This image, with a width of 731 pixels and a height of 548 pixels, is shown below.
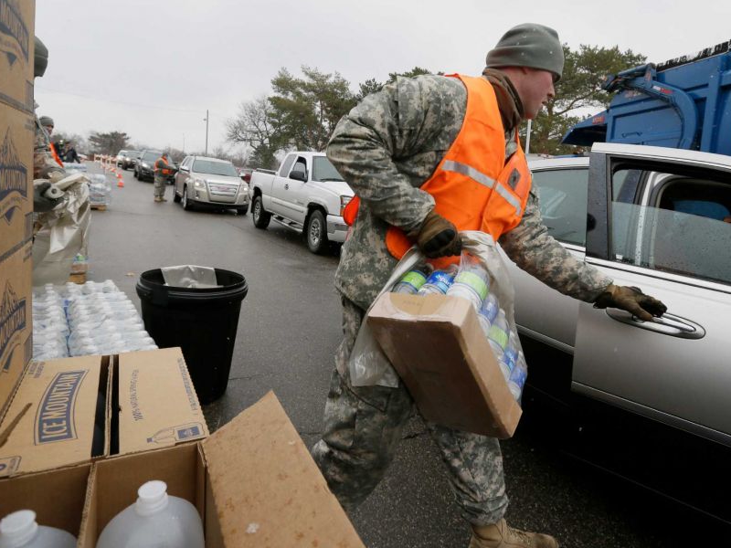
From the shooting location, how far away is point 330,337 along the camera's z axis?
465 cm

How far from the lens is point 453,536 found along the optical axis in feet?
7.18

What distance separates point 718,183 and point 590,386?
1110mm

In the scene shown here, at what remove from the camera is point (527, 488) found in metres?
2.58

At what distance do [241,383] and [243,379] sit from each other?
0.07 metres

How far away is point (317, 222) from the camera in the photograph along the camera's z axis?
29.3ft

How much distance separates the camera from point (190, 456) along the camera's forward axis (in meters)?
1.18

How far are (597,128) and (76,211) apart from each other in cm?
661

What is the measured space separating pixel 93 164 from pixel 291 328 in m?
47.1

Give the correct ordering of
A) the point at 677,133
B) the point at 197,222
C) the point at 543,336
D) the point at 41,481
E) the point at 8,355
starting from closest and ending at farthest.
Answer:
the point at 41,481 < the point at 8,355 < the point at 543,336 < the point at 677,133 < the point at 197,222

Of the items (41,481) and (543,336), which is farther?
(543,336)

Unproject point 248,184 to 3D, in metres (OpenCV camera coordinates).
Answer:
(-3.93, -3.01, 16.67)

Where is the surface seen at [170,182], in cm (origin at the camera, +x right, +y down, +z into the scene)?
(-1091, -514, 2792)

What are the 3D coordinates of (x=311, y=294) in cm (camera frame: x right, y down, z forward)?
(-67, 25, 619)

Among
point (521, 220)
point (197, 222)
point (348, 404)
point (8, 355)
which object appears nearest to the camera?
point (8, 355)

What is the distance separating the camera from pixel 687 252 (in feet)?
7.27

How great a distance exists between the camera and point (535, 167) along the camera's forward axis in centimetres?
315

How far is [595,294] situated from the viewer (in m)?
2.08

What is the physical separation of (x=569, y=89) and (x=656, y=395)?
2320 centimetres

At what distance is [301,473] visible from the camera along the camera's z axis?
1052 millimetres

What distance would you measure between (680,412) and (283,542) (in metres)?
1.75

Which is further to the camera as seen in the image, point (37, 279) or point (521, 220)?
point (37, 279)

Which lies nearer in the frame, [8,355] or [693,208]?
[8,355]
